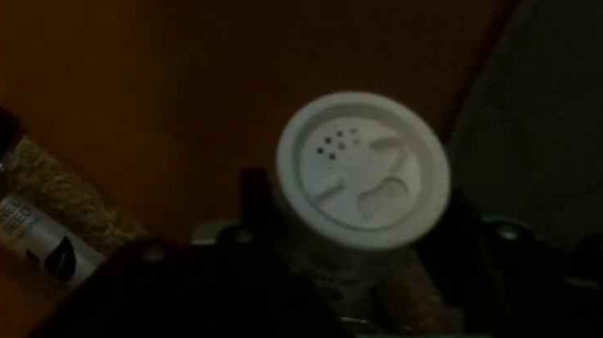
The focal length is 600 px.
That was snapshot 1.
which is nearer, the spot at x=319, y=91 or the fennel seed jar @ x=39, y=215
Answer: fennel seed jar @ x=39, y=215
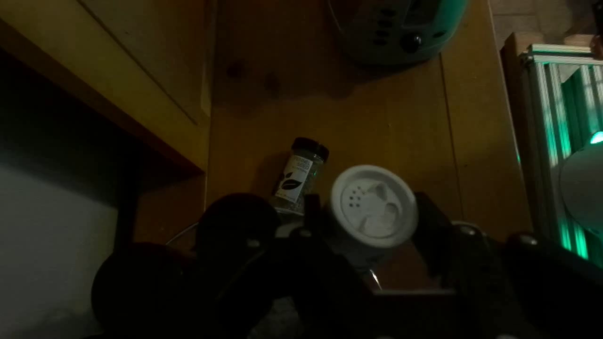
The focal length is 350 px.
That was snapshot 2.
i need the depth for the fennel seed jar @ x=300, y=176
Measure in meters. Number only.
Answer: 0.383
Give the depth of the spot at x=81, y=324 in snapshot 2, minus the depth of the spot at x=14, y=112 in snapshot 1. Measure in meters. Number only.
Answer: 0.115
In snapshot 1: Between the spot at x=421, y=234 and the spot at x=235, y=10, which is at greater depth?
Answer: spot at x=235, y=10
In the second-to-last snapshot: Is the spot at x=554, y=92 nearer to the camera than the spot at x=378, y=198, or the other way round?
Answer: spot at x=378, y=198
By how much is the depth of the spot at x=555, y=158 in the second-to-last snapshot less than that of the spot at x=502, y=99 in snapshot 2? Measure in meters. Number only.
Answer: 0.147
